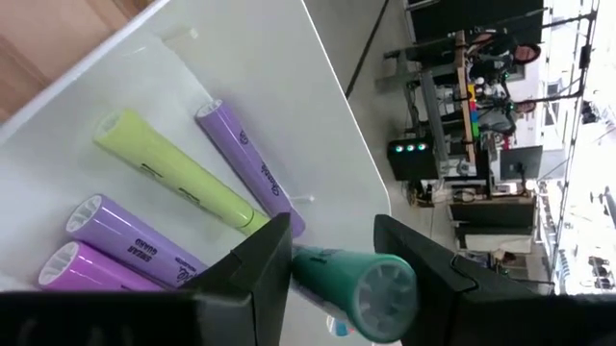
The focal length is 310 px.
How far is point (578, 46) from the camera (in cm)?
314.9
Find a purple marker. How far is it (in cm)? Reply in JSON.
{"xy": [217, 119], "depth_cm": 17.2}
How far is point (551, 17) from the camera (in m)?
3.18
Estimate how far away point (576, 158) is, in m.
3.54
